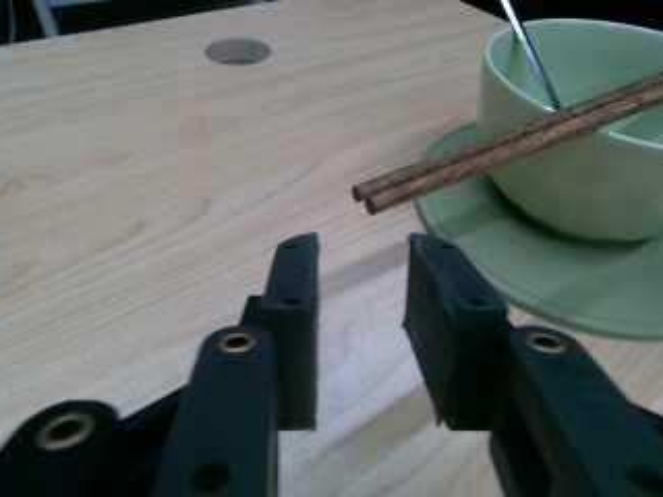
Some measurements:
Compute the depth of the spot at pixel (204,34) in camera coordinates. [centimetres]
Approx. 36.1 centimetres
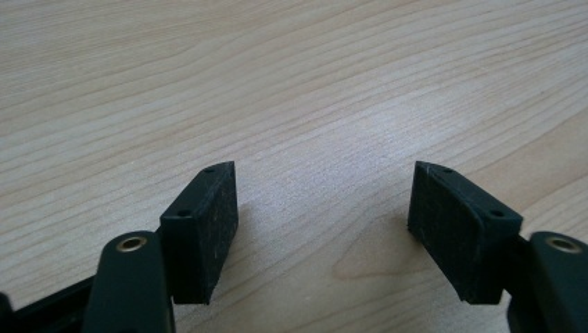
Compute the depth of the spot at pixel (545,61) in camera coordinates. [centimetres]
Approx. 14.9 centimetres
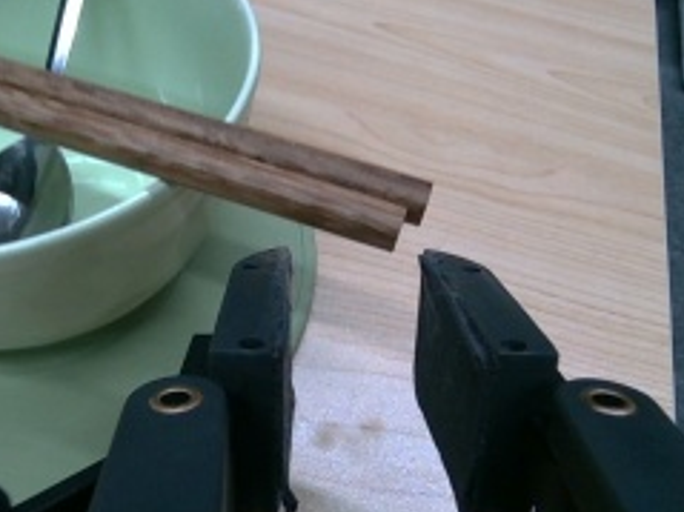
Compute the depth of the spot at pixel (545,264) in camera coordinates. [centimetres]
Approx. 20.1 centimetres
